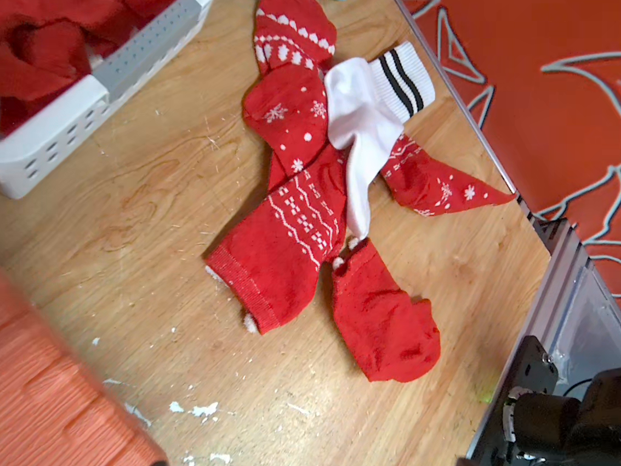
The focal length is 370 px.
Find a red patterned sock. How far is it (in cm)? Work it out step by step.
Pixel: (389, 330)
Edges: (348, 257), (420, 376)
Size in pixels = sqrt((420 - 348)**2 + (376 - 257)**2) = 139 px
Real size ~ 13.2 cm
Depth = focal length * real size / size in pixels = 370 * 13.2 / 139 = 35.1 cm
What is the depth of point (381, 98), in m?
0.38
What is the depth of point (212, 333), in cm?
27.2
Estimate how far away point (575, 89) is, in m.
0.46
